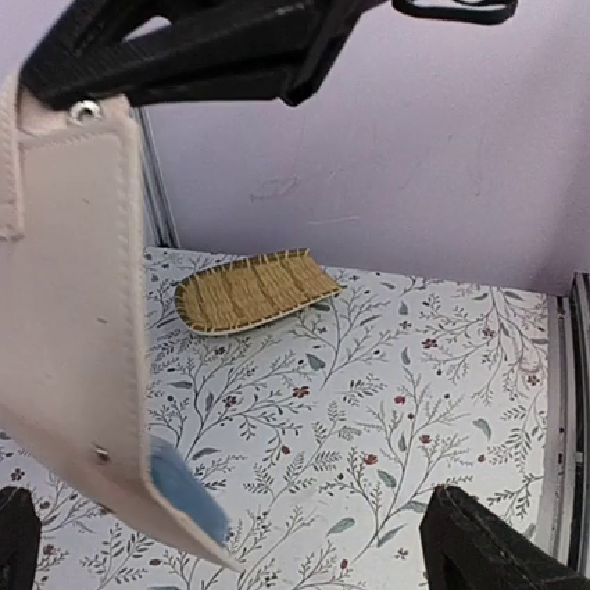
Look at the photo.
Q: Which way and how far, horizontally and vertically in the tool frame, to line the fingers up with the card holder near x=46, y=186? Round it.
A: Aligning the claw with the card holder near x=46, y=186 in gripper coordinates takes 5 cm left and 6 cm up.
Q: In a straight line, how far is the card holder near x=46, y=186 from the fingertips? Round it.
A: From the fingertips, the distance to the card holder near x=46, y=186 comes to 9 cm.
